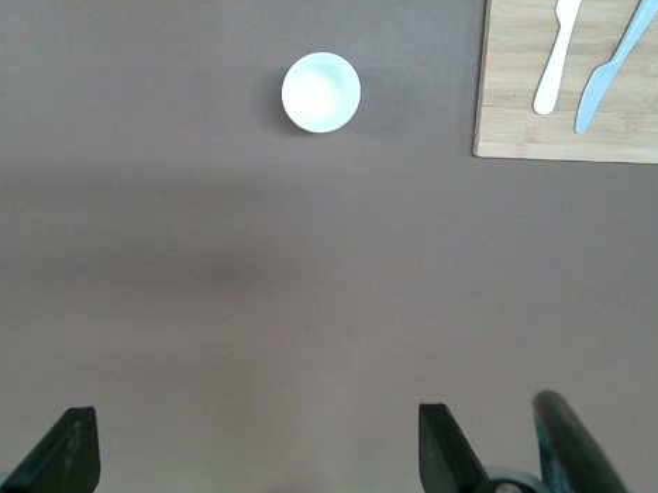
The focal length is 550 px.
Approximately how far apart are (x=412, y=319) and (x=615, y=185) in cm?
27.6

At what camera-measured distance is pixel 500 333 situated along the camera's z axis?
2.222ft

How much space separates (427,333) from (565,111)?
29.6 cm

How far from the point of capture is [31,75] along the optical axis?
0.58m

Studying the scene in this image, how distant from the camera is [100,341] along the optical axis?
0.67m

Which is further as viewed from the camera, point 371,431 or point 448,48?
point 371,431

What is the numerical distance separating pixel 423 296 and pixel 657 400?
1.061ft

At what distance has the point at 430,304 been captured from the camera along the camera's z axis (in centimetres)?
66.5

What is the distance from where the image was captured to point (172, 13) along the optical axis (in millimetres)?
569

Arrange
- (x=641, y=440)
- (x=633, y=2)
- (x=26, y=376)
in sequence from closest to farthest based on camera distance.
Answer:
(x=633, y=2)
(x=26, y=376)
(x=641, y=440)

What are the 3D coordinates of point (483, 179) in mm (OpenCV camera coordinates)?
(176, -77, 628)

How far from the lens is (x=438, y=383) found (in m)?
0.69

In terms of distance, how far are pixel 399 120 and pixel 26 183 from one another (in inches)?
17.25

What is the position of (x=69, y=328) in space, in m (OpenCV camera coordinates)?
(-0.320, 0.102, 0.659)

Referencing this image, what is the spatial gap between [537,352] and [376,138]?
1.074ft

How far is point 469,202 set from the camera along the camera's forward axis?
63.5cm

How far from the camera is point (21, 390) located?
2.229ft

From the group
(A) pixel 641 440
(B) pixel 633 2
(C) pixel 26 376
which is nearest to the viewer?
(B) pixel 633 2

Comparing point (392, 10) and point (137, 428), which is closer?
point (392, 10)

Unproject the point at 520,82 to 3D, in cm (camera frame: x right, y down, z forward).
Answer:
(20.5, -17.7, 58.8)

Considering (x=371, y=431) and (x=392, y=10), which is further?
(x=371, y=431)

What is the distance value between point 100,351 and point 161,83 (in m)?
0.34

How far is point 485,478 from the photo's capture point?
11.9cm
